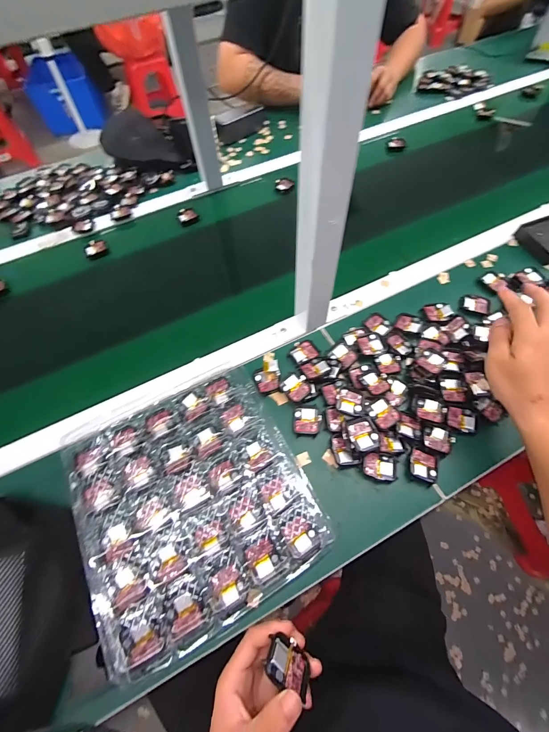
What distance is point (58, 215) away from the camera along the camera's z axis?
0.66 metres

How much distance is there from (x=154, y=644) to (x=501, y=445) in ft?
1.59

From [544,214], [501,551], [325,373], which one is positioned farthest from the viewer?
[501,551]

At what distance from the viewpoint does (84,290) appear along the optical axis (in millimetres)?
722

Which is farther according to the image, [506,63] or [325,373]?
[506,63]

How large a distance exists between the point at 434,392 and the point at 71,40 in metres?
2.85

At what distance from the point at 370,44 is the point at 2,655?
2.012ft

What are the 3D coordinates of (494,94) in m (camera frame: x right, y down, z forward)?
(0.616, -0.759, 0.852)

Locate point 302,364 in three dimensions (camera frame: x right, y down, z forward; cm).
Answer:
(4.3, -0.2, 46.7)

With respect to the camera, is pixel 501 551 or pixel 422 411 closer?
pixel 422 411

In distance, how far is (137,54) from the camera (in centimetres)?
184.9

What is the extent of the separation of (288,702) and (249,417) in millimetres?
275

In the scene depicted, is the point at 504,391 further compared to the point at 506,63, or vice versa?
the point at 506,63

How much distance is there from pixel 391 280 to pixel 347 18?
1.294 feet

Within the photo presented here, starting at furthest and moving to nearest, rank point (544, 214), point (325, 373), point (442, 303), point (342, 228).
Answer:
1. point (544, 214)
2. point (442, 303)
3. point (325, 373)
4. point (342, 228)

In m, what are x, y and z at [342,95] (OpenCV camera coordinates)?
(0.053, -0.210, 0.237)

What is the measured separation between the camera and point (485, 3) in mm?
1103

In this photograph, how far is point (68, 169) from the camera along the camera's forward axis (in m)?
0.75

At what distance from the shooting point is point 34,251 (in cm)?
63.5

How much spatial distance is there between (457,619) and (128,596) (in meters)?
1.01

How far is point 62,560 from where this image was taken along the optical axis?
0.34 m

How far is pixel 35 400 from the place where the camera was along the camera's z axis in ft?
1.69

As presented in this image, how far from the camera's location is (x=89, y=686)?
30.8cm
